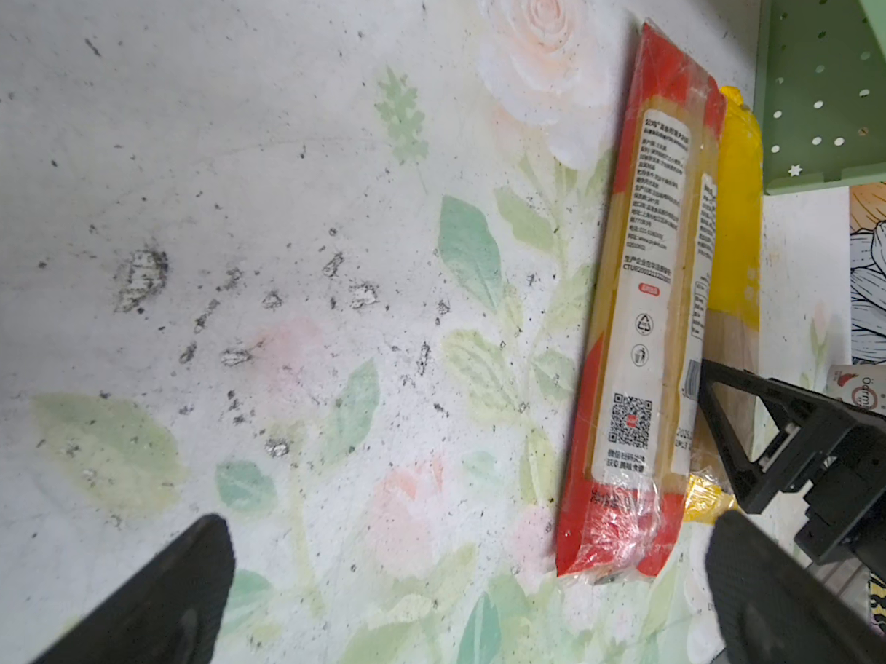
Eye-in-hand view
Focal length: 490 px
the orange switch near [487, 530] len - Not in frame
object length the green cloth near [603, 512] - Not found
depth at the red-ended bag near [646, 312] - 25.9 cm
